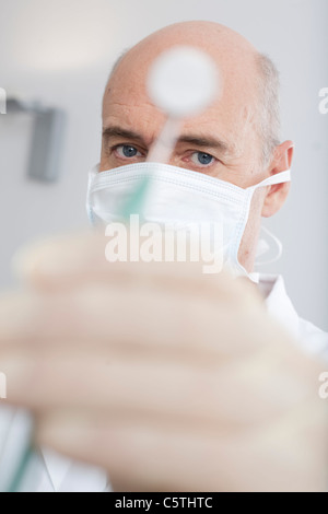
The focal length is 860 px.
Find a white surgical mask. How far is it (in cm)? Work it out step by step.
Position in the image: (178, 201)
Endpoints: (89, 184), (248, 212)
Span in pixels = √((248 − 89)² + (212 − 184)²) = 161 px
True span ≈ 15.0 cm
Distance from the camera = focal length × true span / span in pixels = 860 × 15.0 / 161 = 80.1 cm
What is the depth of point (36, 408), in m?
0.467
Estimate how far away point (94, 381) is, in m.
0.460
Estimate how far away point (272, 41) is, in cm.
95.8
